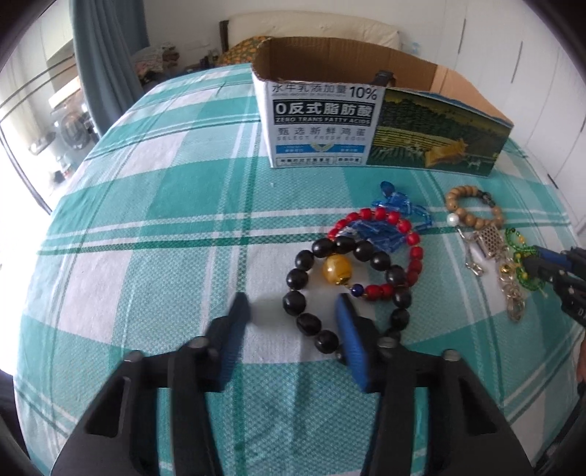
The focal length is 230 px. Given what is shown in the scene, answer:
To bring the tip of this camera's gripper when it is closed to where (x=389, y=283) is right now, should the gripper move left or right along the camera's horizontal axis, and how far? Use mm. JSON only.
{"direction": "right", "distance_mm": 57}

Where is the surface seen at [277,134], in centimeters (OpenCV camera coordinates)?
(-1.1, -8.4, 16.2)

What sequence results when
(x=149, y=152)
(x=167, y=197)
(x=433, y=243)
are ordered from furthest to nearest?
(x=149, y=152) → (x=167, y=197) → (x=433, y=243)

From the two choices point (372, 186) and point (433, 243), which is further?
point (372, 186)

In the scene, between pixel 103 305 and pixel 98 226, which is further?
pixel 98 226

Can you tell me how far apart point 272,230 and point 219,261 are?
0.137 ft

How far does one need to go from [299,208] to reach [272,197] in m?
0.024

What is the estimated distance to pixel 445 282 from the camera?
0.426ft

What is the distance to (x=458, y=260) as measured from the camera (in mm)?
139

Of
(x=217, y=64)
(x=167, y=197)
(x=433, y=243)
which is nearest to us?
(x=433, y=243)

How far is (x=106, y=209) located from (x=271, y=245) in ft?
0.592

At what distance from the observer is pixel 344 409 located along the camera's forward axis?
3.62 inches

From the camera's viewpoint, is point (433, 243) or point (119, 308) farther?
point (433, 243)

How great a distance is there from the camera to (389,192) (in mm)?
167

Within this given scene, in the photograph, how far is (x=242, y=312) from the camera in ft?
0.348

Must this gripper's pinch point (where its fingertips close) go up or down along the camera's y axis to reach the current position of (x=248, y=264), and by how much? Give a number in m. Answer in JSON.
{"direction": "up", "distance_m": 0.021}

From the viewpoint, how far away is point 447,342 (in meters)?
0.107

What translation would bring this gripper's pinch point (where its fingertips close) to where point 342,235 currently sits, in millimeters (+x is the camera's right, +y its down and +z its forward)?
(32, -39, 7)

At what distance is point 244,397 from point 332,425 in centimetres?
4.8

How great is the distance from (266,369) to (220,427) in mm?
44

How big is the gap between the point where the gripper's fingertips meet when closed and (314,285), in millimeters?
17

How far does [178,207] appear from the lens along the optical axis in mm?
168

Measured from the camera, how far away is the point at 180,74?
159.3 centimetres

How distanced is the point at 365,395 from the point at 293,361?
4.5 centimetres

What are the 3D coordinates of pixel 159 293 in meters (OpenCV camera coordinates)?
(-0.086, 0.033, 0.128)

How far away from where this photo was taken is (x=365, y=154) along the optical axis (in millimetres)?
182

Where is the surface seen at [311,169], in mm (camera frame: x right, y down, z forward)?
(18, -64, 191)
